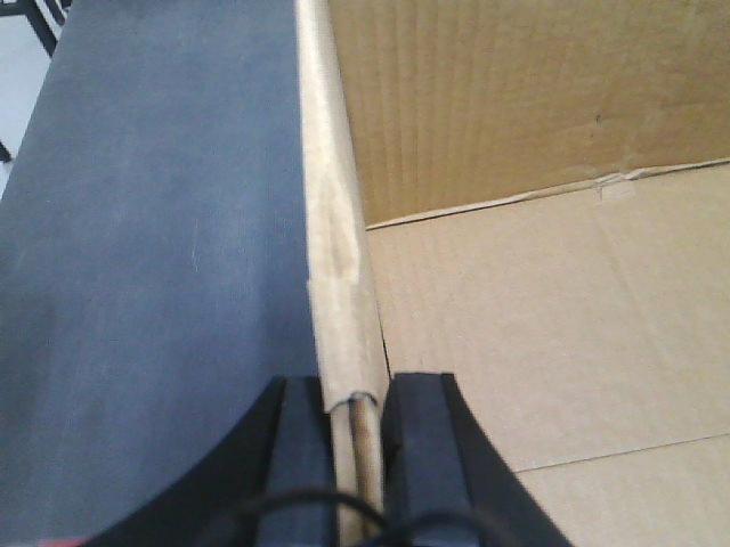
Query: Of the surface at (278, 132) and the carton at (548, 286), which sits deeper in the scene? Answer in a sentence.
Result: Of the surface at (278, 132) and the carton at (548, 286), the one sitting further away is the surface at (278, 132).
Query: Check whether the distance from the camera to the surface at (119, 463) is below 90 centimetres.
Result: yep
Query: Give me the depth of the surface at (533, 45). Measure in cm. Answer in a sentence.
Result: In camera coordinates, the surface at (533, 45) has a depth of 24.4 centimetres.
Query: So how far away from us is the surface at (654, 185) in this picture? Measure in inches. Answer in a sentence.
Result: The distance between the lens and the surface at (654, 185) is 13.1 inches.
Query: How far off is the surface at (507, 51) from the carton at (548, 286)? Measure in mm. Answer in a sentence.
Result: The distance of the carton at (548, 286) from the surface at (507, 51) is about 127 millimetres.
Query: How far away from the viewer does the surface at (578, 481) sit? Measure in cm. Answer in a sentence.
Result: The surface at (578, 481) lies at roughly 26.0 centimetres from the camera.
